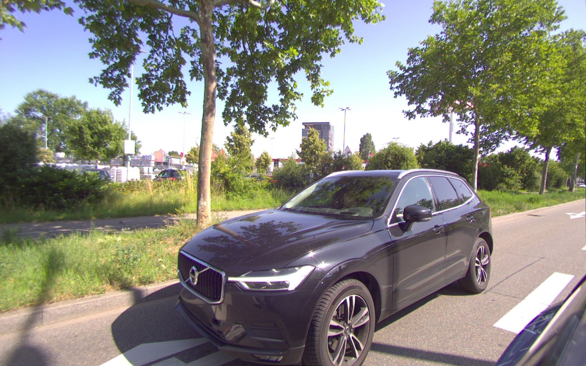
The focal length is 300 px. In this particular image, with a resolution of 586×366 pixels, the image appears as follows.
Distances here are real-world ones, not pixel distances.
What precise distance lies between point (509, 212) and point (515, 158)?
130 feet

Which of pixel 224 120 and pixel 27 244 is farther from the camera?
pixel 224 120

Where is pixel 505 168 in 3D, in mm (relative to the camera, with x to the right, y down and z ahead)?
(30996, -1479, 43406)

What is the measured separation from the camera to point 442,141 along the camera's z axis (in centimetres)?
3013

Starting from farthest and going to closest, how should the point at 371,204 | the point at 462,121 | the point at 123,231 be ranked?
the point at 462,121 > the point at 123,231 > the point at 371,204

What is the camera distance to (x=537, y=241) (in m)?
7.70

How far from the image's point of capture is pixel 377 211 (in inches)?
203

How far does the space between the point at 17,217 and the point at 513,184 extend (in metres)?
52.4

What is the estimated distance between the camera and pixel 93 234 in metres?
6.67

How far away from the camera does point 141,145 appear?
50.9m

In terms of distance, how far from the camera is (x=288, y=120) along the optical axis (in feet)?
29.2

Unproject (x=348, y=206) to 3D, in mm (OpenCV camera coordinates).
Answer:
(882, 385, 4525)

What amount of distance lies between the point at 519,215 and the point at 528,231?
201 inches

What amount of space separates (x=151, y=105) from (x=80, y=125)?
2453 cm

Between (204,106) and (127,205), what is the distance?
6.92m

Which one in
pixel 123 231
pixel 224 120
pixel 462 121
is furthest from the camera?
pixel 462 121

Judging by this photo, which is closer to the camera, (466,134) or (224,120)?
(224,120)

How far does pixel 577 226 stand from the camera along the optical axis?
34.3 ft

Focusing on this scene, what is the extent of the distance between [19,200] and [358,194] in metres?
11.6

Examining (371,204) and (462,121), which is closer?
(371,204)

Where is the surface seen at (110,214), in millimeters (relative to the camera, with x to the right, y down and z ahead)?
(-6145, 1161, 10440)

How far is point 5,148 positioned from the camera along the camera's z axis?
33.8 feet

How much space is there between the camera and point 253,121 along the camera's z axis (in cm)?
923
